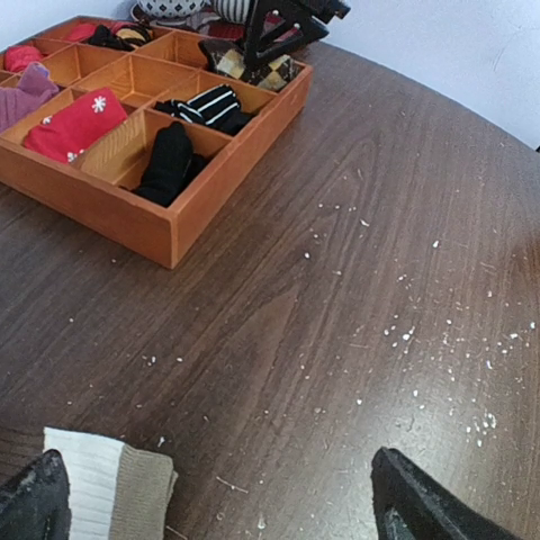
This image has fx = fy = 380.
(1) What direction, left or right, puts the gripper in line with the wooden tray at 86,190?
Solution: left
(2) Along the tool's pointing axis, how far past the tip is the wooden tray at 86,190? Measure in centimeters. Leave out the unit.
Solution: 16.6
